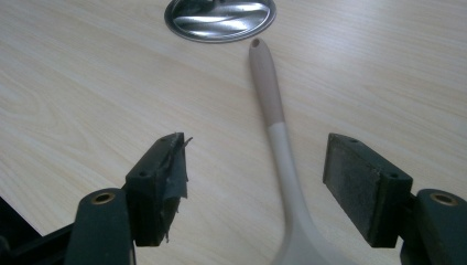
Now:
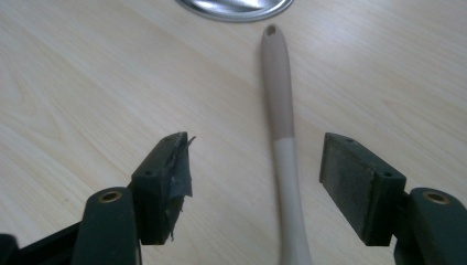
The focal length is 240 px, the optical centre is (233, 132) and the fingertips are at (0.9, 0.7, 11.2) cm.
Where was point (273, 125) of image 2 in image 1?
[265, 115]
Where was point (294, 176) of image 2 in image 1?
[289, 154]
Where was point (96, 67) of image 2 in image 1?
[113, 92]
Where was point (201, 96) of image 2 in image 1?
[202, 102]
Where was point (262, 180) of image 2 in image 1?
[263, 164]
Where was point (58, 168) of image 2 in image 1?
[87, 171]
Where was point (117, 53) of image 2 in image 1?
[130, 79]
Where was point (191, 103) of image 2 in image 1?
[194, 108]
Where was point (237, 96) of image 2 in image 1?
[233, 98]
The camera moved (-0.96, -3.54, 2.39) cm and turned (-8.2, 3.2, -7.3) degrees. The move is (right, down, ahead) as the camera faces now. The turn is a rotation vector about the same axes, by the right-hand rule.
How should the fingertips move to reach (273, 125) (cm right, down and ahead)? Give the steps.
In image 1: (265, 115)
Lens distortion: small
With the camera's turn undone = (265, 115) rotated by (8.2, -3.2, 7.3) degrees = (256, 84)
Shift in y = 84 - 125 = -41 px
Pixels from centre = 84 - 132 = -48 px
Depth = (focal length * move down - pixels from centre * move ahead) / shift = (240 * (-3.54) - (-48) * 2.39) / (-41) = (-849.6 - (-114.72)) / (-41) = -734.88 / (-41) = 17.9 cm
Right of the camera = (x - centre x) * depth / focal length = (273 - 233) * 17.9 / 240 = 3.0 cm
Down from the camera = (y - centre y) * depth / focal length = (125 - 132) * 17.9 / 240 = -0.5 cm
Offset = (right, down, depth) - fingertips = (3.0, -0.5, 17.9) - (0.9, 0.7, 11.2) = (2.1, -1.2, 6.7) cm
Would closing now pinch that exact spot? no
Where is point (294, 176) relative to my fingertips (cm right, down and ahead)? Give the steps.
In image 1: (289, 154)
Lens distortion: small
With the camera's turn undone = (289, 154) rotated by (8.2, -3.2, 7.3) degrees = (274, 126)
Shift in y = 126 - 176 = -50 px
Pixels from centre = 126 - 132 = -6 px
Depth = (focal length * move down - pixels from centre * move ahead) / shift = (240 * (-3.54) - (-6) * 2.39) / (-50) = (-849.6 - (-14.34)) / (-50) = -835.26 / (-50) = 16.7 cm
Right of the camera = (x - centre x) * depth / focal length = (294 - 233) * 16.7 / 240 = 4.2 cm
Down from the camera = (y - centre y) * depth / focal length = (176 - 132) * 16.7 / 240 = 3.1 cm
Offset = (right, down, depth) - fingertips = (4.2, 3.1, 16.7) - (0.9, 0.7, 11.2) = (3.3, 2.4, 5.5) cm
Would closing now pinch that exact spot? no
